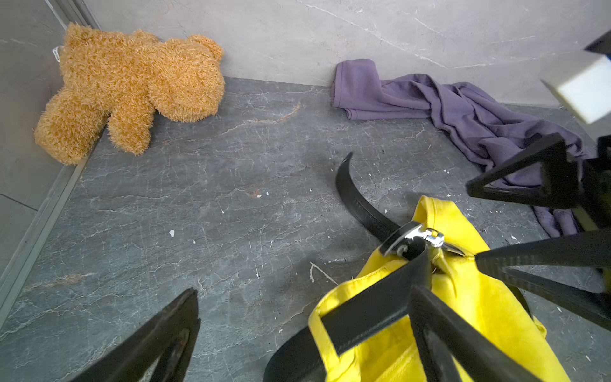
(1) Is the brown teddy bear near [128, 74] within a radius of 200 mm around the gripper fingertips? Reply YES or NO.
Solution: NO
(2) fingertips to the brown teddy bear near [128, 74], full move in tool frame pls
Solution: left by 253 mm / up by 78 mm / forward by 276 mm
